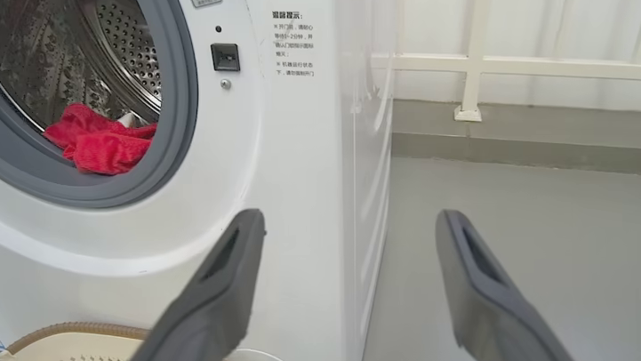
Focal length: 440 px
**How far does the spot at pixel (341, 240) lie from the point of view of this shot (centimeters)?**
~39.8cm

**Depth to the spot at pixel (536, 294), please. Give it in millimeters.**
~742mm

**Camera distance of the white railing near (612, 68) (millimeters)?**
~1116mm

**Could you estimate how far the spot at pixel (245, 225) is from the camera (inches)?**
~3.9in

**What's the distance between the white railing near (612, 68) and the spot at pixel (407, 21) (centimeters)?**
~55.9cm

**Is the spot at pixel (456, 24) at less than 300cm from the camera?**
yep

